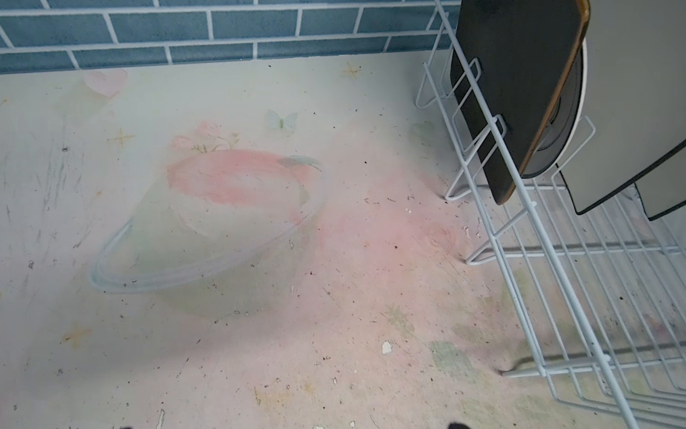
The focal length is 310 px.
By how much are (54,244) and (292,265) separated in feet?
0.781

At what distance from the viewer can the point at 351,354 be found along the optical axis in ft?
0.957

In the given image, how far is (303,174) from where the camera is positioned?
0.385 m

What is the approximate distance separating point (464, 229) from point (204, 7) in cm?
42.0

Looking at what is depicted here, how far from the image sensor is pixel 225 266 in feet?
0.991

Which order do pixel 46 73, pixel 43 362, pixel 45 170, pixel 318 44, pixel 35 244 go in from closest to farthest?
pixel 43 362 < pixel 35 244 < pixel 45 170 < pixel 46 73 < pixel 318 44

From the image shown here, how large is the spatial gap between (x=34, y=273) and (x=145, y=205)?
11.7 cm

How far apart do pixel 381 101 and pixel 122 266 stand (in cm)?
38.7

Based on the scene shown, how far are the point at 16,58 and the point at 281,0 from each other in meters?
0.352

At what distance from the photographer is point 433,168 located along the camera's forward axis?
0.439 m

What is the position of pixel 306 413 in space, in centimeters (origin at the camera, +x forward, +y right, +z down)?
(25.5, -3.2, 16.2)

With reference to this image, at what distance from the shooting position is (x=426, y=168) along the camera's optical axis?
0.436 metres

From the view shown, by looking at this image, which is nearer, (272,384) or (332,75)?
(272,384)

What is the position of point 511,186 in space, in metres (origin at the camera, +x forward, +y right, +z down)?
(0.346, 0.159, -0.022)

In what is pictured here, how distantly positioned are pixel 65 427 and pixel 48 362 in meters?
0.054

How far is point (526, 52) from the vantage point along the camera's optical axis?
0.290 metres

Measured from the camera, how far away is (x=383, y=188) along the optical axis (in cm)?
40.3

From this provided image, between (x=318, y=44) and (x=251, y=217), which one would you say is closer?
(x=251, y=217)

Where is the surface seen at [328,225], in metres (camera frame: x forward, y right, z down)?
(0.357, -0.019, 0.014)

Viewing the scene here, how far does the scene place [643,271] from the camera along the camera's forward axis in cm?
43.2

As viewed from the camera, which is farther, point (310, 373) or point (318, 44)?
point (318, 44)

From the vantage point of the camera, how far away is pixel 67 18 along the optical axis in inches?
14.36

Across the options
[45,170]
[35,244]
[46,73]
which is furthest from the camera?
[46,73]
